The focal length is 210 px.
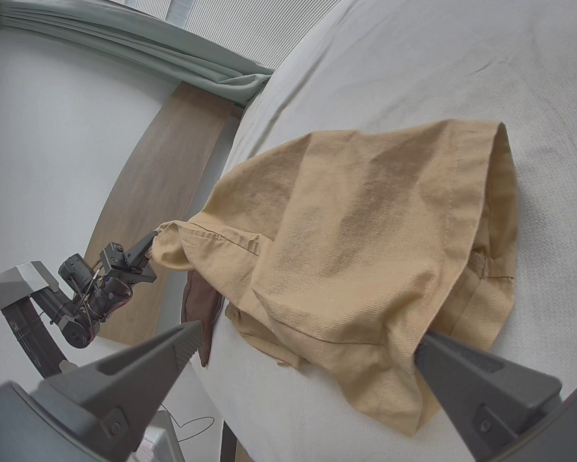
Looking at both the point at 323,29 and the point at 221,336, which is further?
the point at 323,29

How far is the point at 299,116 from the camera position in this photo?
0.42 m

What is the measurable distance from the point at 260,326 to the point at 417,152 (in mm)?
266

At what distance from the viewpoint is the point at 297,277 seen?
130mm

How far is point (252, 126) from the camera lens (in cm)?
83.1

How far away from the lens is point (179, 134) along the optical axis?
40.64 inches

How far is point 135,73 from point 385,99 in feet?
5.27

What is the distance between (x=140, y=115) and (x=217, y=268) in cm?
128.7

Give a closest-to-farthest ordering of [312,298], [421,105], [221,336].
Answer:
[312,298]
[421,105]
[221,336]

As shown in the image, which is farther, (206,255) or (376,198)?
(206,255)

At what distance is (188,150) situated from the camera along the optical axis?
1.04m

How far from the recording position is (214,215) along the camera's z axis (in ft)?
0.99

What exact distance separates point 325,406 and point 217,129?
4.408 ft

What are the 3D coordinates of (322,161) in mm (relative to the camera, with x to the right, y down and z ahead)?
(26, -53, 154)

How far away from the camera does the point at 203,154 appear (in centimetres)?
108.5

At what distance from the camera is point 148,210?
884 millimetres

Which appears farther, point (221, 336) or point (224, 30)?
point (224, 30)

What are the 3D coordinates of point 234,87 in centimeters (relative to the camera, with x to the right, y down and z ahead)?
(-32.2, -83.0, 104.8)

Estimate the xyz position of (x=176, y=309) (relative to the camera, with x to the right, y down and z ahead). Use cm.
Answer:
(-52.9, 37.5, 90.3)

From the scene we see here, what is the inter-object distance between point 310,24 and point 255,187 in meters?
1.16

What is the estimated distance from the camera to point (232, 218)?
27.6cm

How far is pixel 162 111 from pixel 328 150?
4.259ft

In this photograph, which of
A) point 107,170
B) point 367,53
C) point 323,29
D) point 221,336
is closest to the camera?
point 367,53
